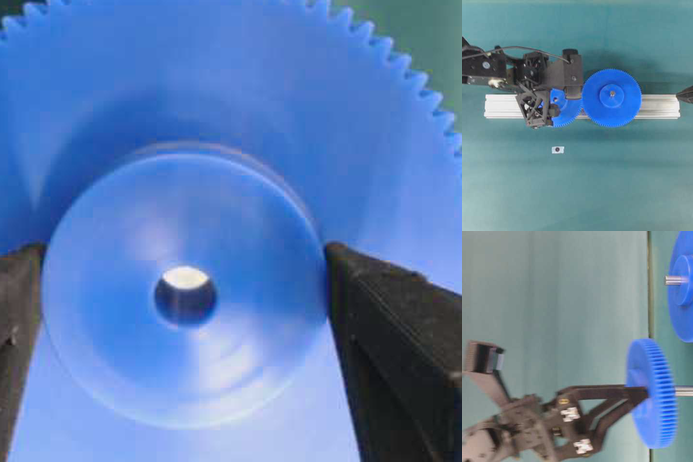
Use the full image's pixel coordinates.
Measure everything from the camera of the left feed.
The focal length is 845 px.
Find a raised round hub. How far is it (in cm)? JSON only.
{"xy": [247, 360], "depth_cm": 16.4}
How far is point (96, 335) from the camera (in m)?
0.16
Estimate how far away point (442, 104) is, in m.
0.28
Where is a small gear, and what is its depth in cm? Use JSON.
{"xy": [115, 106], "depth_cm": 16.7}
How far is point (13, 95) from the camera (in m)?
0.17
